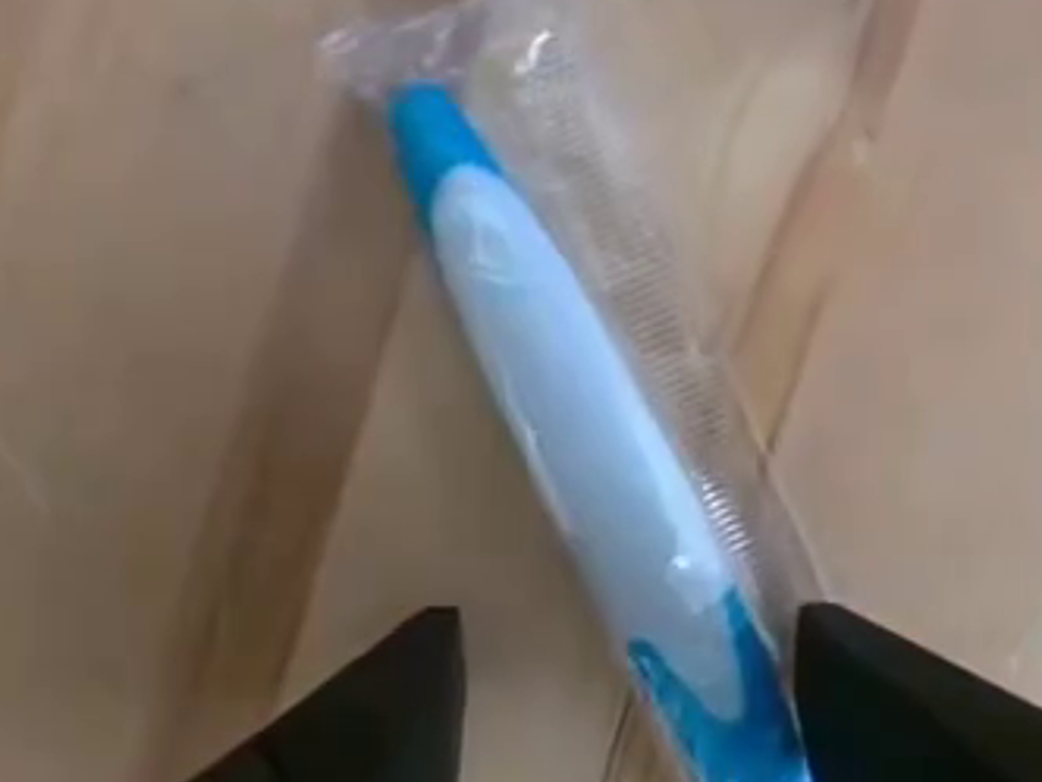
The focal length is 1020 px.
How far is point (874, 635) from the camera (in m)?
0.096
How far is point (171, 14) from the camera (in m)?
0.098
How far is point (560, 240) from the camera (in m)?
0.103
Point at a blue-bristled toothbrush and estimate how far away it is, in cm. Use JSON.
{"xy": [594, 441], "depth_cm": 9.6}
